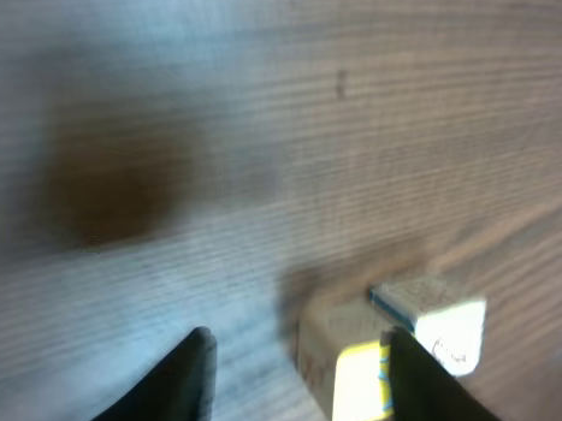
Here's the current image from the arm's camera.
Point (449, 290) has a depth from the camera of 0.151 metres.
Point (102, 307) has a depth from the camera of 0.123 metres.
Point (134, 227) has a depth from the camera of 0.121 metres.
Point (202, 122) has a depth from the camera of 0.120 metres.
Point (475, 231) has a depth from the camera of 0.170 metres.
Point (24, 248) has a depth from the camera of 0.112 metres.
